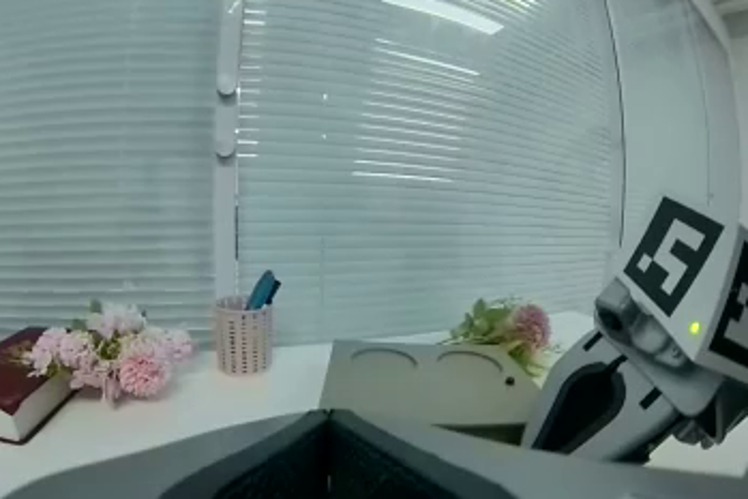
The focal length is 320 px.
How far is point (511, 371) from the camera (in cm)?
36.3
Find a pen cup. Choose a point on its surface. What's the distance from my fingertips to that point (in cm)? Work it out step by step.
Where the fingertips would meet: at (356, 403), depth ≈ 11.0 cm
Pen cup: at (245, 337), depth ≈ 41.9 cm
Ahead = object depth − fingertip depth = 41.9 − 11.0 = 30.9 cm
Right of the fingertips ≈ -12.8 cm
Down from the fingertips ≈ 5.7 cm
Total distance = √(ahead² + right² + down²) = √(30.9² + (-12.8)² + 5.7²) = 33.9 cm
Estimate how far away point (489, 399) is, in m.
0.305
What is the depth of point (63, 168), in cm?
40.6
